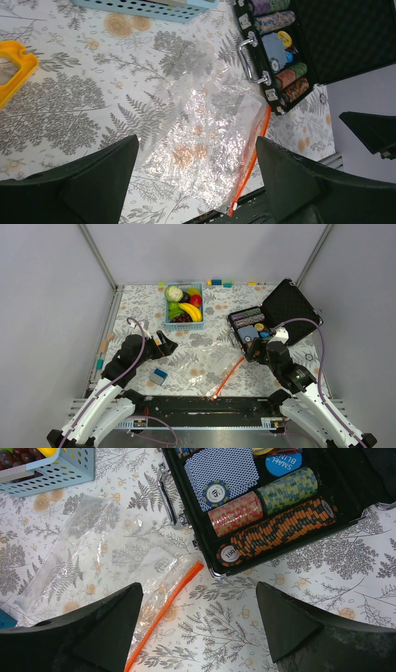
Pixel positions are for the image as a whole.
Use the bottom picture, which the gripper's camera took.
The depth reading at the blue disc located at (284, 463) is 290 mm.
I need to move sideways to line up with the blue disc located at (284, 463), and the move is 123 mm to the right.
